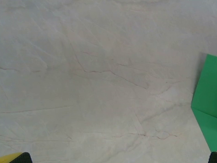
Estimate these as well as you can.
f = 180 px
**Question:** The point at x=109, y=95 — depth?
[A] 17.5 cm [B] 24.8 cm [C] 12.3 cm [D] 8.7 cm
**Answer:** B

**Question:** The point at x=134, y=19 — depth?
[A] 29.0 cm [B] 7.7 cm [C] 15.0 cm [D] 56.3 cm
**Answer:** A

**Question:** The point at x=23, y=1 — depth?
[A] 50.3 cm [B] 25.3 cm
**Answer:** B

